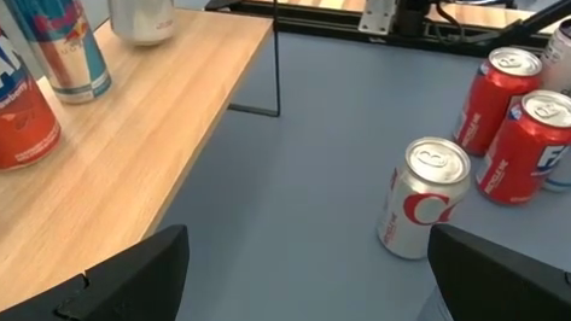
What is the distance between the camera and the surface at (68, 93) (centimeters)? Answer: The depth is 34.9 cm.
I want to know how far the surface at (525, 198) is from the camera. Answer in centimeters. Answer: Roughly 45.0 cm.
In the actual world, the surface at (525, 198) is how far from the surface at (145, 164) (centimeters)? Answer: 41.2 cm
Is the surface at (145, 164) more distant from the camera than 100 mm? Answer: yep
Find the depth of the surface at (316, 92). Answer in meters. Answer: 0.615 m or so.
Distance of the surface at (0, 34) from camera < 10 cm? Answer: nope
